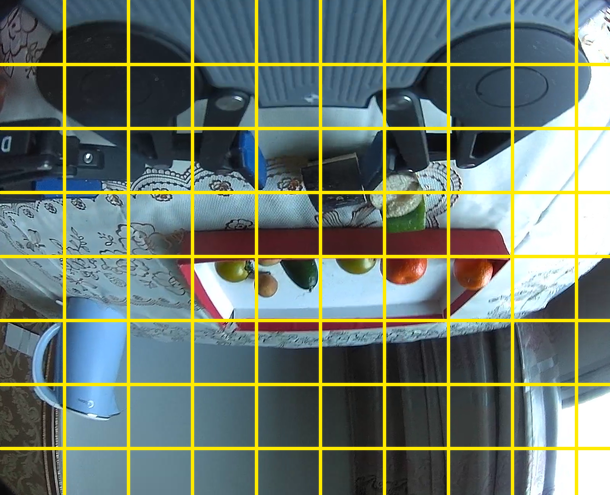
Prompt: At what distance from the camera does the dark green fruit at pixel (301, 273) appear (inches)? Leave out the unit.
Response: 9.8

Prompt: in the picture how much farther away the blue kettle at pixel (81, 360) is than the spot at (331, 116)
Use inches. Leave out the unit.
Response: 8.4

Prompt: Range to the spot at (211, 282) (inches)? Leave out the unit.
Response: 12.4

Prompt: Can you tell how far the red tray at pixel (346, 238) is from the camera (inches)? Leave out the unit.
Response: 9.3

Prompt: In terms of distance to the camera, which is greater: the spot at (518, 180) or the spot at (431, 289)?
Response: spot at (431, 289)

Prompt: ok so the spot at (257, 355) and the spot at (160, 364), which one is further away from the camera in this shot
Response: spot at (257, 355)

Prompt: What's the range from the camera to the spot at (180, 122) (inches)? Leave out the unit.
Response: 5.8

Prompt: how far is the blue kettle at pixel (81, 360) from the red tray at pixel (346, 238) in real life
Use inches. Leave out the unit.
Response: 20.5

